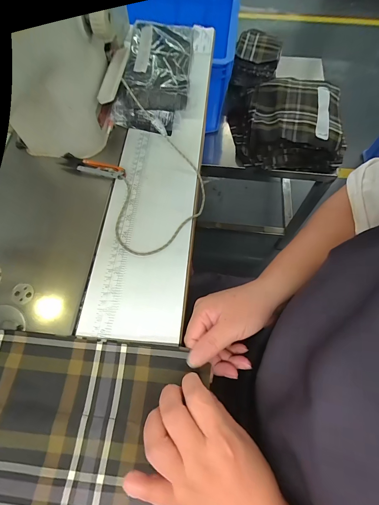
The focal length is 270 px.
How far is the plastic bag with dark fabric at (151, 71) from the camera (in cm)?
42.2
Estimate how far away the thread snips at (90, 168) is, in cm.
39.5
